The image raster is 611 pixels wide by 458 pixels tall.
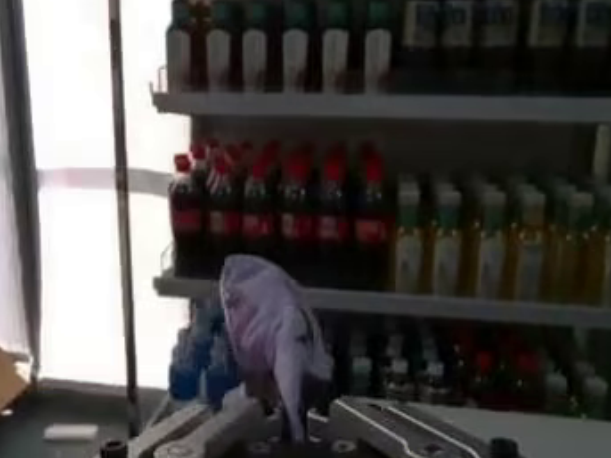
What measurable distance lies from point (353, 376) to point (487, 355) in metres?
0.254

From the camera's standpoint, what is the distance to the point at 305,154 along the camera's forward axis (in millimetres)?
1221

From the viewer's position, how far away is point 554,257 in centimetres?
109.1

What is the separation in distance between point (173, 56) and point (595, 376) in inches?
41.20

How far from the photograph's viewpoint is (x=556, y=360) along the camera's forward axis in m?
1.235

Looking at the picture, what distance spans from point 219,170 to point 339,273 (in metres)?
0.307

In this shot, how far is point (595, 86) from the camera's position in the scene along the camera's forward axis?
1.074 m

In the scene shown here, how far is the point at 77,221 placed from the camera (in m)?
1.818

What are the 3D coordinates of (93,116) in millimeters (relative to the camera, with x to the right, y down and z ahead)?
(-643, -339, 1740)

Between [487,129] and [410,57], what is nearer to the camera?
[410,57]

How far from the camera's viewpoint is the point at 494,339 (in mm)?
1205

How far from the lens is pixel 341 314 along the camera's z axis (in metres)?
1.352

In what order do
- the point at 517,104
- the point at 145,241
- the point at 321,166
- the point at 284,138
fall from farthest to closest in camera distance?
the point at 145,241 > the point at 284,138 > the point at 321,166 > the point at 517,104

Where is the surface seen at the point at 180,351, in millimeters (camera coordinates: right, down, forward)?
(-263, 258, 1212)

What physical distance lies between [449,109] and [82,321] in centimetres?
140.6

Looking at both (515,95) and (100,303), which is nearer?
(515,95)

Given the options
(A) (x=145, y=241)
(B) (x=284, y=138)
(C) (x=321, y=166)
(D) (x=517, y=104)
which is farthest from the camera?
(A) (x=145, y=241)

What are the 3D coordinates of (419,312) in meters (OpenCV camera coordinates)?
(0.206, 0.154, 1.097)

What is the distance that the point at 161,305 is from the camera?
1.715 meters

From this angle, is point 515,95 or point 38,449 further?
point 38,449

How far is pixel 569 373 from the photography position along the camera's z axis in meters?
1.182

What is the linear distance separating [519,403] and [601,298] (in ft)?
0.787

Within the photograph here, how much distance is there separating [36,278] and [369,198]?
50.32 inches
